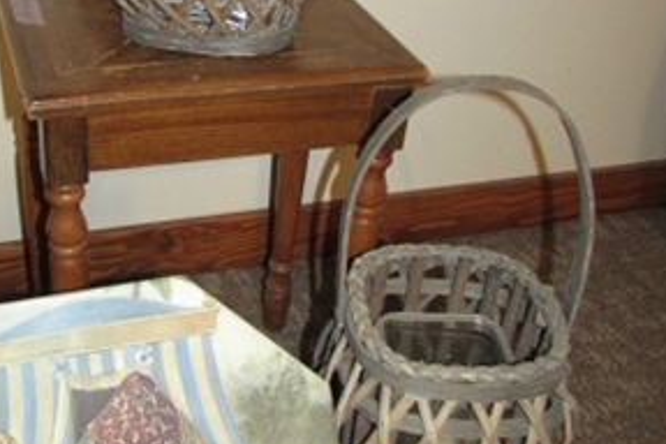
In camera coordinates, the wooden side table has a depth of 0.96 meters.
